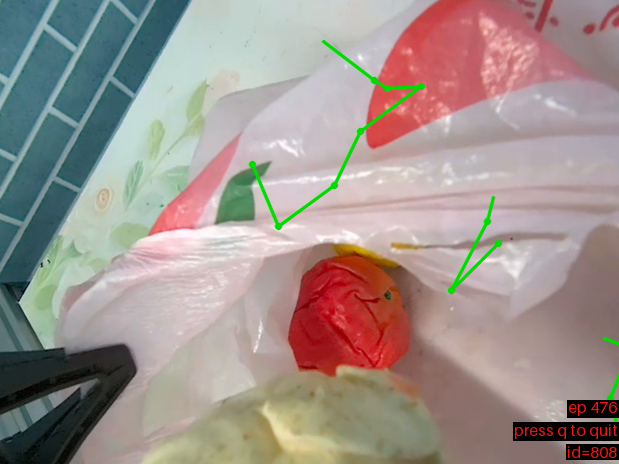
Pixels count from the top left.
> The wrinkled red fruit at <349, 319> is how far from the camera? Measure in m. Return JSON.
{"value_m": 0.231}
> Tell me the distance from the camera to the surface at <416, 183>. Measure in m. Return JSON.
{"value_m": 0.111}
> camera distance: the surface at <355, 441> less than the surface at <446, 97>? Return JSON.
{"value": true}
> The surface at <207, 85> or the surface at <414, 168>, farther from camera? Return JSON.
{"value": "surface at <207, 85>"}
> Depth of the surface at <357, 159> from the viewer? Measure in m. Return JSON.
{"value_m": 0.122}
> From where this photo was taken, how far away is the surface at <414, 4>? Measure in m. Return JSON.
{"value_m": 0.130}
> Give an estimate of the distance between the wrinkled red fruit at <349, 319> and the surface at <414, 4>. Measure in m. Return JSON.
{"value_m": 0.142}
